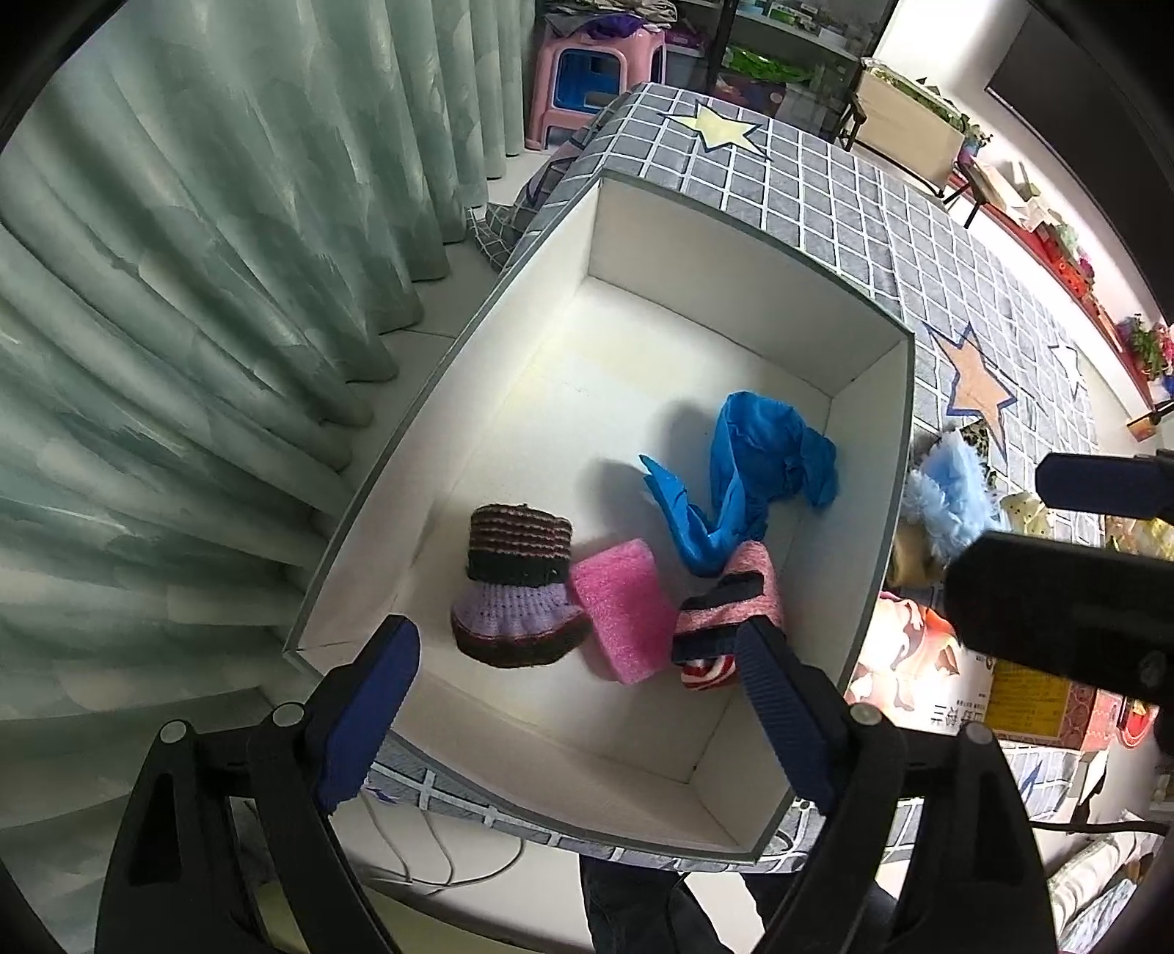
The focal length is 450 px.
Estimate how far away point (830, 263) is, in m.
0.315
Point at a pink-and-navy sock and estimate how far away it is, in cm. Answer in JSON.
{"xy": [723, 617], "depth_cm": 18.4}
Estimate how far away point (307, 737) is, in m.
0.062
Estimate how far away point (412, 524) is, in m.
0.210
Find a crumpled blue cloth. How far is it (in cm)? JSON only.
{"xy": [742, 485], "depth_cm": 23.6}
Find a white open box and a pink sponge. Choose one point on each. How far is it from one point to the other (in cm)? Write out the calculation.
White open box: at (892, 470), depth ≈ 17.4 cm
Pink sponge: at (624, 617), depth ≈ 21.8 cm
Difference in the image plane ≈ 14.4 cm
Depth difference = 21.8 - 17.4 = 4.4 cm
Total distance = √(difference in the image plane² + depth difference²) = √(14.4² + 4.4²) = 15.1 cm
